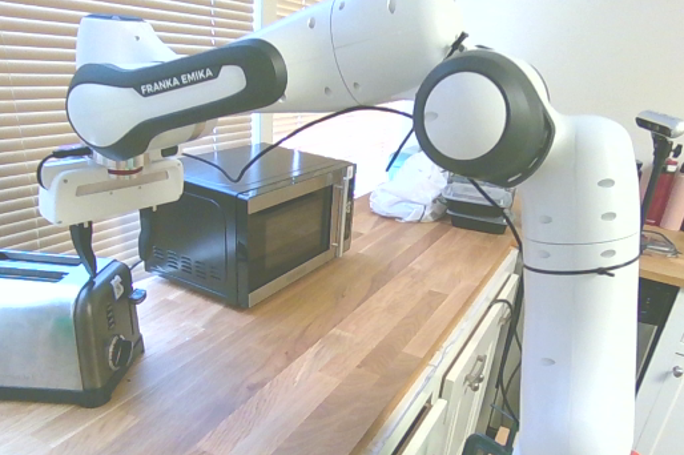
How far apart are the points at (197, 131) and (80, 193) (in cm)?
18.1
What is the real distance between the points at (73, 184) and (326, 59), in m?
0.386
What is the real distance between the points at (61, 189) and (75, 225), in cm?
6.5
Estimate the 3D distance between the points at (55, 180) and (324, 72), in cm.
38.0
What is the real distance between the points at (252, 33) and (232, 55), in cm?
3.1
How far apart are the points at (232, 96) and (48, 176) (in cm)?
30.5
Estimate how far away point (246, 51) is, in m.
0.490
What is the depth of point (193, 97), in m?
0.516
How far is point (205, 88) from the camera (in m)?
0.509
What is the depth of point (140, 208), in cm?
79.3
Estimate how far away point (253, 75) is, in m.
0.495
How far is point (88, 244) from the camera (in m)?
0.734
